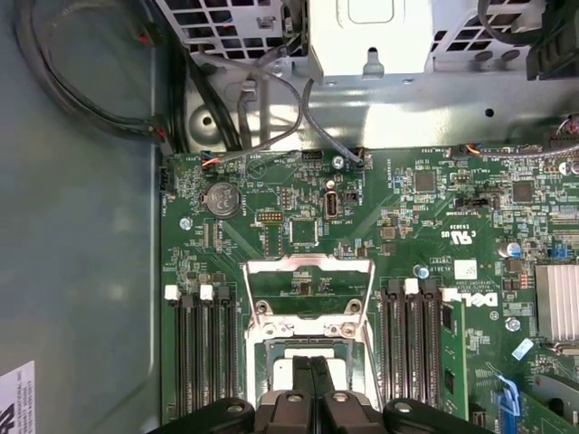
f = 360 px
Checking the surface at (304, 278) against the surface at (47, 378), the farther from the camera turns out to be the surface at (304, 278).
The estimated depth of the surface at (552, 152) from the camera is 21cm.
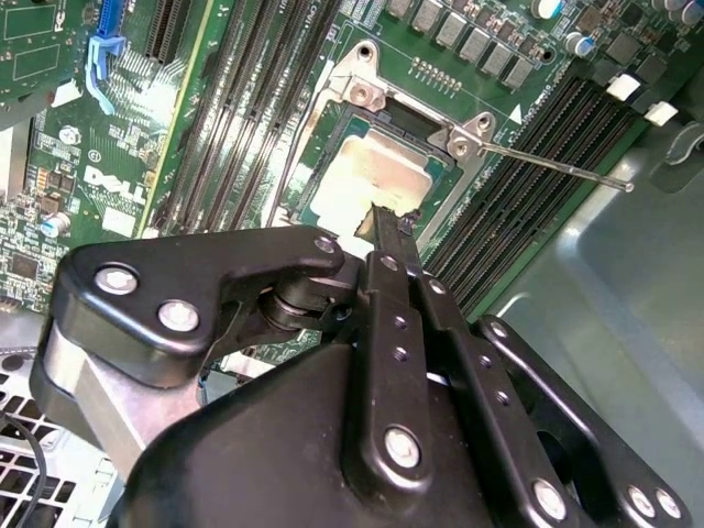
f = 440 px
Checking the surface at (23, 495) against the surface at (123, 86), the farther from the camera turns out to be the surface at (23, 495).
The estimated depth of the surface at (331, 435) from the camera is 7cm.
